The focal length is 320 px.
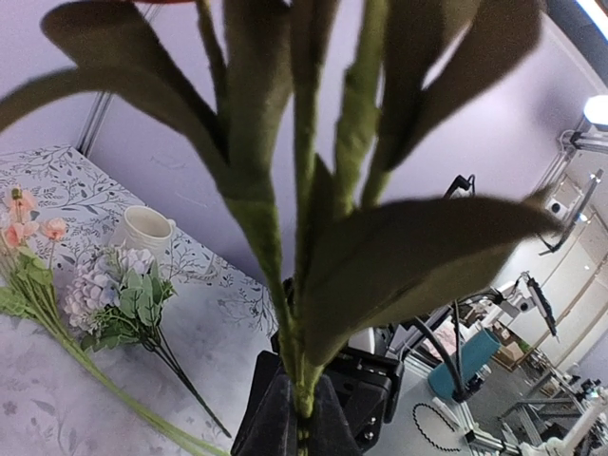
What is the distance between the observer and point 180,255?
24.70 inches

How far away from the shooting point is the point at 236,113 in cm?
6.8

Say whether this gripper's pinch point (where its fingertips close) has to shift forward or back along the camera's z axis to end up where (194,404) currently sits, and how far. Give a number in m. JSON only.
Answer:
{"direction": "forward", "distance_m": 0.268}

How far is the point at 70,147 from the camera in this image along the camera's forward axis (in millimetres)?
664

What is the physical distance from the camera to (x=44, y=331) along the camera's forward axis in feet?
0.975

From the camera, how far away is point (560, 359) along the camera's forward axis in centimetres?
373.3

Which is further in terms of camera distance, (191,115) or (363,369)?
(363,369)

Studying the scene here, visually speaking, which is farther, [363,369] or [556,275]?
[556,275]

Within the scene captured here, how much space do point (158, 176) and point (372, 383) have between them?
72.2 centimetres

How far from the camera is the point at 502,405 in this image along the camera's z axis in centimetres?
280.1

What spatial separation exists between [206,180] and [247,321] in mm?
348

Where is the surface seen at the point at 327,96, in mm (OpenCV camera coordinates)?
(56, -275, 662)

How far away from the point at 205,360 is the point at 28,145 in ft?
1.975

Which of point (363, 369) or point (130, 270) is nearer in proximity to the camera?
point (363, 369)

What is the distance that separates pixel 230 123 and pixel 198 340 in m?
0.470

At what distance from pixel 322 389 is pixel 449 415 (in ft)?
2.664

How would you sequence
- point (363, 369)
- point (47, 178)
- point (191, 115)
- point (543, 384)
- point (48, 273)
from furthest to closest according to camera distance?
point (543, 384) > point (47, 178) > point (48, 273) > point (363, 369) > point (191, 115)

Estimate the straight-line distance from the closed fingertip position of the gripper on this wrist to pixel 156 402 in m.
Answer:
0.341

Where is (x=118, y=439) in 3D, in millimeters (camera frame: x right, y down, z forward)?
(-198, 233, 258)

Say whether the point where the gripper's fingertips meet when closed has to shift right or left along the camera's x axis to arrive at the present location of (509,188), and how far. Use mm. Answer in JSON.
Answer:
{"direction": "right", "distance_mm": 506}

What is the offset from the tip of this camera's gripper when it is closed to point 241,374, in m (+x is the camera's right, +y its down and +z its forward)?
(-0.092, 0.181, 0.365)

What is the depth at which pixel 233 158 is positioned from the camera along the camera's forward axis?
0.072 metres

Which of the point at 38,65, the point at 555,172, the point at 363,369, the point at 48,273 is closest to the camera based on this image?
the point at 363,369

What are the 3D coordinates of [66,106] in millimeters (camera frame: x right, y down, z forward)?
(-544, -272, 584)

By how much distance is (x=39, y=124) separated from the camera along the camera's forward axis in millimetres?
528

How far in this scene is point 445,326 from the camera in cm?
102.2

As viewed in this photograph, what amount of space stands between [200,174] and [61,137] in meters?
0.381
